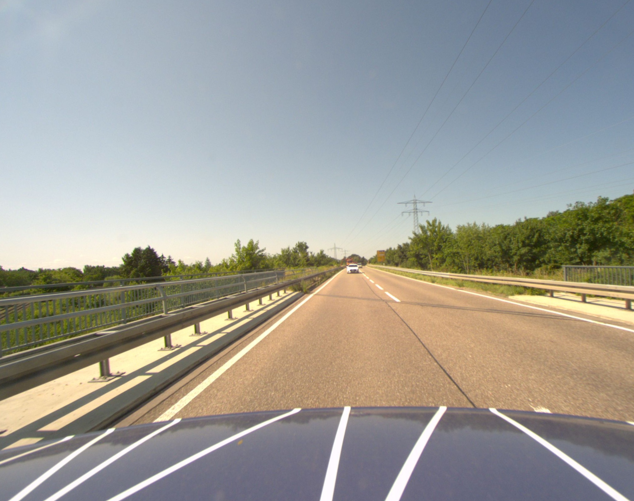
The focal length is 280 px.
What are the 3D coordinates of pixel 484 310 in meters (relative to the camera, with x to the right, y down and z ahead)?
(5.73, 2.06, 8.98)

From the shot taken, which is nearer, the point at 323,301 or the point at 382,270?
the point at 323,301

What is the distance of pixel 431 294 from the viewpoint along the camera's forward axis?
14.4 metres

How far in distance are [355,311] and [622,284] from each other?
944cm

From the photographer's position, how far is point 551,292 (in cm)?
849

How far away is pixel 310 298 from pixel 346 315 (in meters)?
4.64

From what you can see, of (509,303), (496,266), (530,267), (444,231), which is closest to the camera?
(509,303)

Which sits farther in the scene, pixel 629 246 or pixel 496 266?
pixel 496 266

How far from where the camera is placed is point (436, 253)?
134 feet

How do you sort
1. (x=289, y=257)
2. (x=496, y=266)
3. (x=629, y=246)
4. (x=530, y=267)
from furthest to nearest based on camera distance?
(x=289, y=257) > (x=496, y=266) > (x=530, y=267) > (x=629, y=246)

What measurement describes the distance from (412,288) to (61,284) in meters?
92.0

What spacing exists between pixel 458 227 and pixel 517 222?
19.8m

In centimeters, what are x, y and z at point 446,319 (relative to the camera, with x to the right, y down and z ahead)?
(381, 204, 785)

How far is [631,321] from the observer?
19.5 feet

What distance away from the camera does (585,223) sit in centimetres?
1433

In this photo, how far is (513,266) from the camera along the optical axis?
1182 inches

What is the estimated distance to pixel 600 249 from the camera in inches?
576

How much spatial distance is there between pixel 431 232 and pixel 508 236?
11.8m

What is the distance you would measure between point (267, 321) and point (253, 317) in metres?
0.80

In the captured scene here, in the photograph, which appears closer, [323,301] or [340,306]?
[340,306]

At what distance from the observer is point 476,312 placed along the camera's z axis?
884cm

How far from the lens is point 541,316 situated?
7652 mm

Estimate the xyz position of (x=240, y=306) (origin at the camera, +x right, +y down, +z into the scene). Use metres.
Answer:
(-2.07, 1.55, 8.01)
